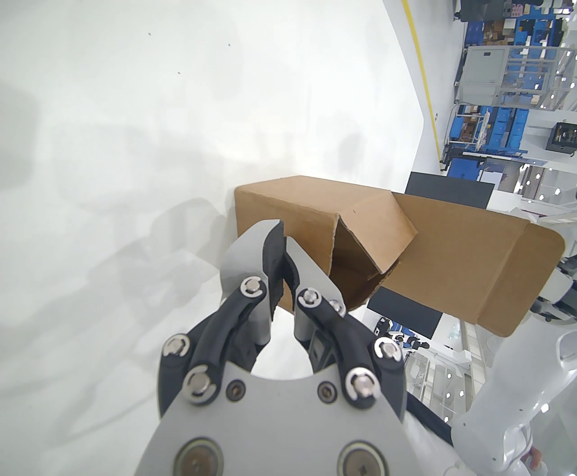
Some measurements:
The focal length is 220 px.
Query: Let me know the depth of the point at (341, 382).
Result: Close to 6.0 centimetres.
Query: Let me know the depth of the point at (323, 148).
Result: Close to 21.9 centimetres.
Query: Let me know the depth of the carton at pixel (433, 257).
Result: Close to 18.3 centimetres.
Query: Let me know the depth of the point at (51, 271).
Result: Close to 8.7 centimetres.
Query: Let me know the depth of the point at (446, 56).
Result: Close to 317.0 centimetres.
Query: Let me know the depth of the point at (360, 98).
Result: Close to 24.6 centimetres.
